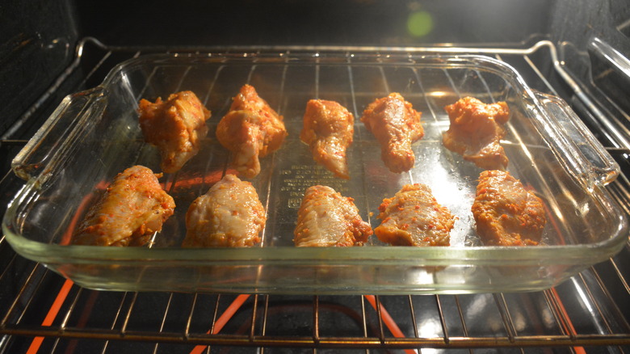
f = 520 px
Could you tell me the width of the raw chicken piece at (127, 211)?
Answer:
4.2 centimetres
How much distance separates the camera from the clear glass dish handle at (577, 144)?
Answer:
33.0 centimetres
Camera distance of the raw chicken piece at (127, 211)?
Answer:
32.6 centimetres
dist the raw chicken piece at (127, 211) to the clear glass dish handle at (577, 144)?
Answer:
28.6 centimetres
